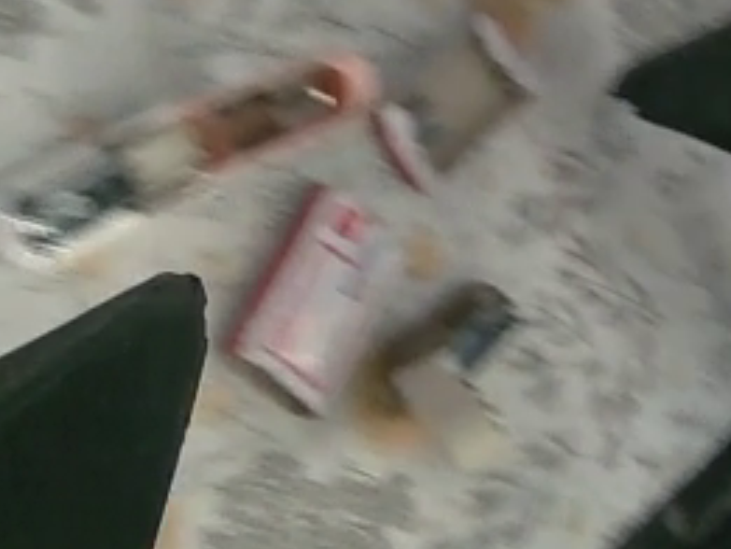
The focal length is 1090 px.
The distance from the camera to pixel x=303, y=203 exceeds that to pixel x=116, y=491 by 25.6 centimetres.
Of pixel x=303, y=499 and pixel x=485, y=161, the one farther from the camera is pixel x=485, y=161.
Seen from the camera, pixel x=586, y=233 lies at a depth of 47.7 centimetres.
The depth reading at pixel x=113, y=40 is 34.1 centimetres.
